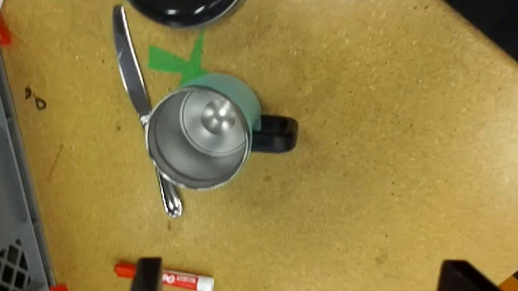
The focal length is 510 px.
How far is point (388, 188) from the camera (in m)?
0.521
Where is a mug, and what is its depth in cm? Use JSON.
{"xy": [210, 127], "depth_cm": 48.8}
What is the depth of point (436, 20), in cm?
45.2
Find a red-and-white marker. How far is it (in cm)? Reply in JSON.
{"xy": [197, 283], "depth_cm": 61.2}
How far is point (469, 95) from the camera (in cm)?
47.0
